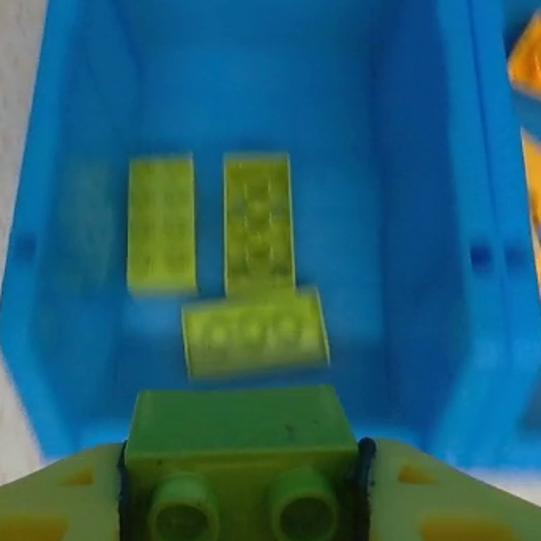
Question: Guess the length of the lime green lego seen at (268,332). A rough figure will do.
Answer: 6 cm

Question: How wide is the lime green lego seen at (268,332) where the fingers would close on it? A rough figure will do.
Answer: 3 cm

